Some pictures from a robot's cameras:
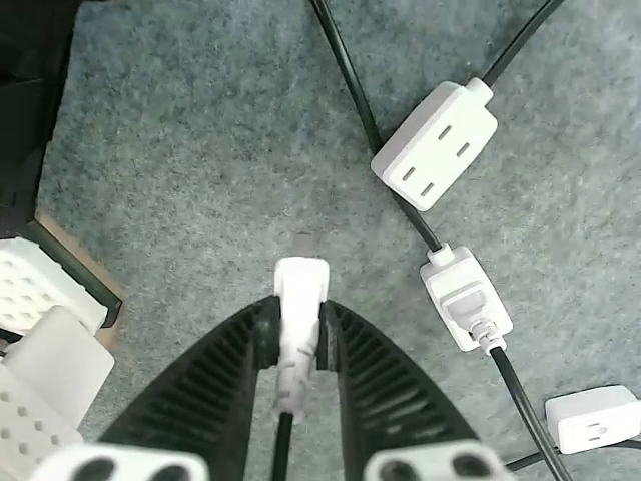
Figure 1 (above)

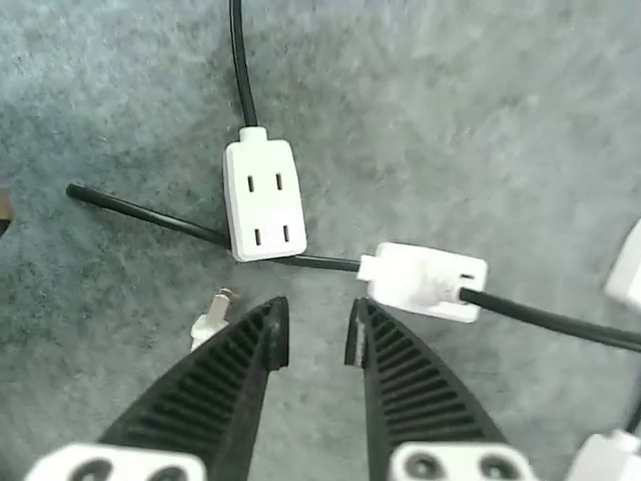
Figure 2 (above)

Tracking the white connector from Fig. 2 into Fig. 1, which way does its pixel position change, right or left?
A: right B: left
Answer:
A: right
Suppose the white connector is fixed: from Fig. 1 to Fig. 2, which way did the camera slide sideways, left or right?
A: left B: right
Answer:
B: right
